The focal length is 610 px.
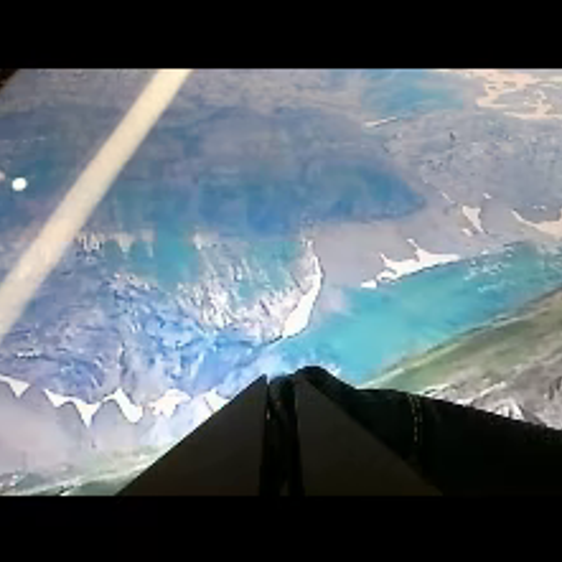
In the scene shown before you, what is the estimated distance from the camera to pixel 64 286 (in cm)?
31.9

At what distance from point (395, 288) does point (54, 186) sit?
206 mm

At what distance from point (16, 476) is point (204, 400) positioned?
89 mm

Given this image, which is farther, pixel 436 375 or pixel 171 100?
pixel 171 100

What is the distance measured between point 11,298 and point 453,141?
0.254 m

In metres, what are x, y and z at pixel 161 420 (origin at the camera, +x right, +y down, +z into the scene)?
(-0.054, 0.063, 0.272)

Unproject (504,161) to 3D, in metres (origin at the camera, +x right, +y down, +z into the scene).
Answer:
(0.120, -0.064, 0.332)

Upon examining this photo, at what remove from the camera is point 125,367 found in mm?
289

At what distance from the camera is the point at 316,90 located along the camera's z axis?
0.377m

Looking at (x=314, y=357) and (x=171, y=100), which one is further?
(x=171, y=100)

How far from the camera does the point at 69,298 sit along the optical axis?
1.031 feet

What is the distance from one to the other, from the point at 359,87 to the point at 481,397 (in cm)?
20.5

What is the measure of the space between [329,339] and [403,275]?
0.049 meters

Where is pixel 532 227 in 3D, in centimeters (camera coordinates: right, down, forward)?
(12.4, -2.6, 30.6)

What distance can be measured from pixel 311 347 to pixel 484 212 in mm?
115

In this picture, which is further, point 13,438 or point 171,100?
point 171,100

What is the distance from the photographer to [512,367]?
267 millimetres

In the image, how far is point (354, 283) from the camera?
11.76 inches

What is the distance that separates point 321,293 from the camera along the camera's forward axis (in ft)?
0.980

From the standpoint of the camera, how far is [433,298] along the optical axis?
0.289 meters

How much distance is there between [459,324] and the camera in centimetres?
28.1
